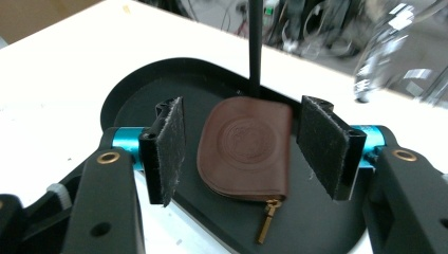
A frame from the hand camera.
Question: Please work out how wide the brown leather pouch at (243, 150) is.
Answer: 83 mm

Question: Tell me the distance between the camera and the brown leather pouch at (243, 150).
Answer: 209 mm

